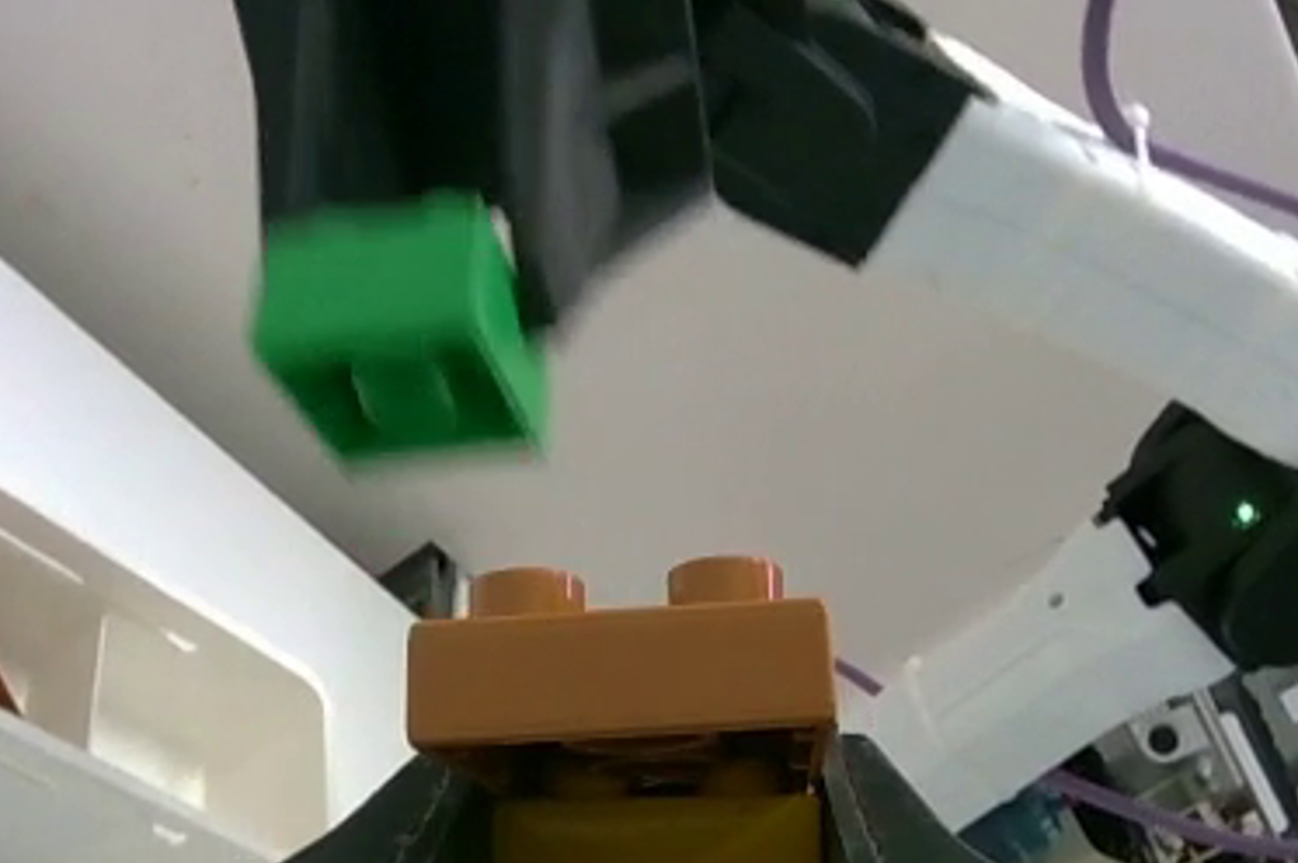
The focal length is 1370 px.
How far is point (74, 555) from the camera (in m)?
0.459
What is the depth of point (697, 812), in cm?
11.0
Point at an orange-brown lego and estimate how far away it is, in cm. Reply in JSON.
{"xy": [562, 697], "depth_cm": 10.0}
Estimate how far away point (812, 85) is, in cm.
32.4
